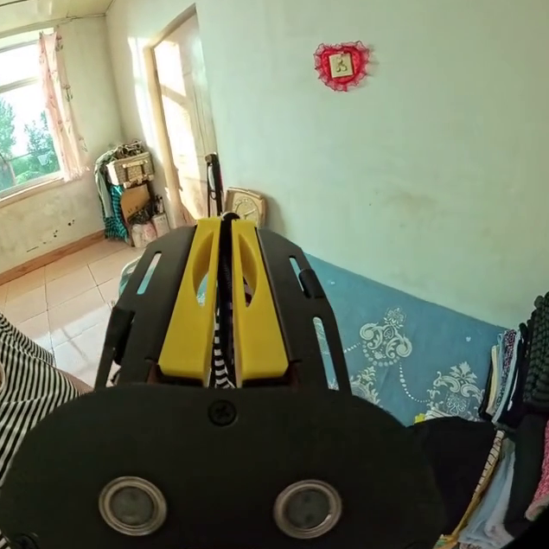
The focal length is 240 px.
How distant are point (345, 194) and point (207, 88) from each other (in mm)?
1356

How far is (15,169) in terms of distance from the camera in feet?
6.181

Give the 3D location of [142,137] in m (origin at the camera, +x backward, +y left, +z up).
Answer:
(-2.529, 1.715, 1.805)

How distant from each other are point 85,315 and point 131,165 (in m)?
1.860

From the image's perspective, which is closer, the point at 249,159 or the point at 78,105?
the point at 249,159

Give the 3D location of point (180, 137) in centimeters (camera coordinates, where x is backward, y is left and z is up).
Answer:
(-215.3, 96.3, 145.1)

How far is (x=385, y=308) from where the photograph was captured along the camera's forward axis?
1.238 meters

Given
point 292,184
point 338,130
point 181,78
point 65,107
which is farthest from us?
point 65,107

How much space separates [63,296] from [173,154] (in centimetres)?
217.4

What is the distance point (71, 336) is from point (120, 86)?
11.502ft

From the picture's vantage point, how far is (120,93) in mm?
2443

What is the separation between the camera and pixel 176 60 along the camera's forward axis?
1597mm

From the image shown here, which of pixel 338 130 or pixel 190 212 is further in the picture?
pixel 190 212

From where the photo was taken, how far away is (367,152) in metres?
1.078

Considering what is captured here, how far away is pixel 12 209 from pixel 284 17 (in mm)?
4000

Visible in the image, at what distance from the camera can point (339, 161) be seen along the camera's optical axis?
3.923 ft

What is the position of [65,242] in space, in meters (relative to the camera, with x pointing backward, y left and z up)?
(-2.768, 3.165, 0.360)

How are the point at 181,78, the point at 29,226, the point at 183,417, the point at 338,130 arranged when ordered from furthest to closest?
the point at 29,226 → the point at 181,78 → the point at 338,130 → the point at 183,417

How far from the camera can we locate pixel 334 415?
0.055 metres

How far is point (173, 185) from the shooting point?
2.634 m

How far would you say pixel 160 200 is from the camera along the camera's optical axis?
113.93 inches

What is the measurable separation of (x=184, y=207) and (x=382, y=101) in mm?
2506

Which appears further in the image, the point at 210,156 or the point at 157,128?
the point at 157,128
